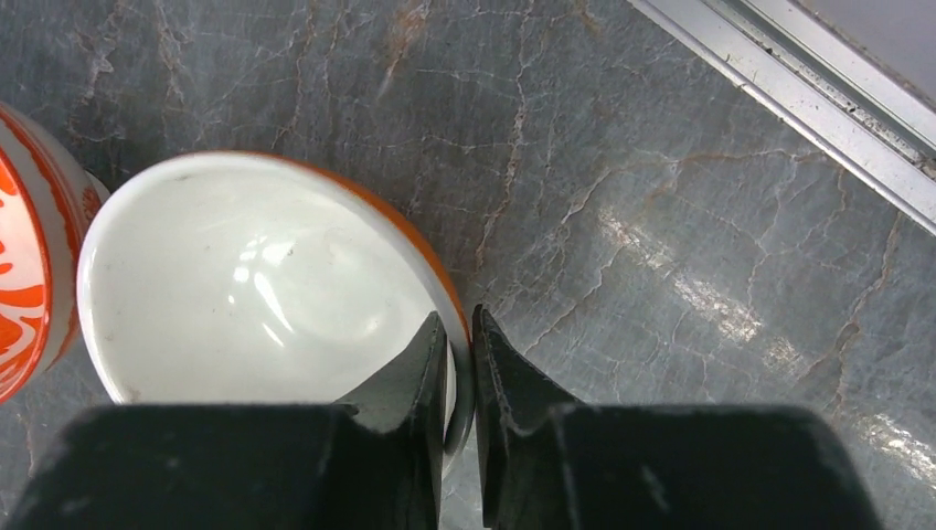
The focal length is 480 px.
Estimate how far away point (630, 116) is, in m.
0.157
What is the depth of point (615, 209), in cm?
16.4
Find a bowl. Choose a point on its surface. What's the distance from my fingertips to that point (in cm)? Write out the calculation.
Where the fingertips would meet: at (460, 320), depth: about 15.0 cm
Bowl: at (264, 282), depth: about 16.5 cm
Ahead = object depth - fingertip depth = 16.5 - 15.0 = 1.5 cm
Right of the fingertips: about -6.8 cm
Down from the fingertips: about -1.1 cm
Total distance = sqrt(ahead^2 + right^2 + down^2) = sqrt(1.5^2 + (-6.8)^2 + (-1.1)^2) = 7.0 cm
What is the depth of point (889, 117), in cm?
14.4
